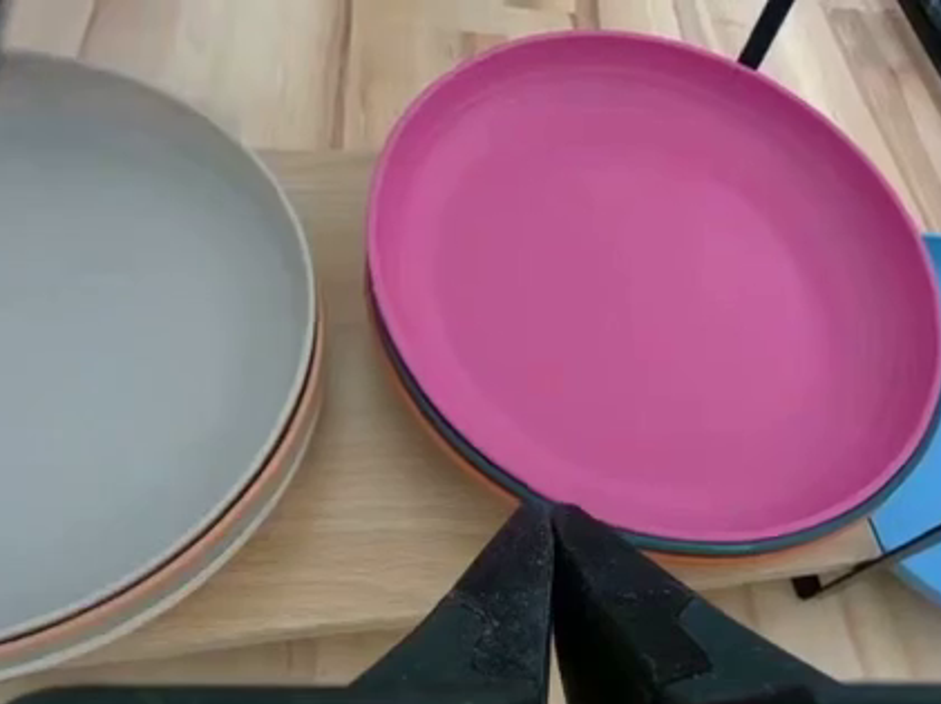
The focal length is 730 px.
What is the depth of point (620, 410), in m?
0.230
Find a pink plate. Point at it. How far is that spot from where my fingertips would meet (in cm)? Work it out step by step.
Where the fingertips would meet: at (559, 529), depth ≈ 10.9 cm
Pink plate: at (647, 267), depth ≈ 25.8 cm
Forward = object depth - fingertip depth = 25.8 - 10.9 = 14.9 cm
Right of the fingertips ≈ 4.6 cm
Down from the fingertips ≈ -6.8 cm
Distance = sqrt(forward^2 + right^2 + down^2) = sqrt(14.9^2 + 4.6^2 + (-6.8)^2) = 17.0 cm
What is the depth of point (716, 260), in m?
0.264
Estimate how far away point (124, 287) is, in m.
0.238
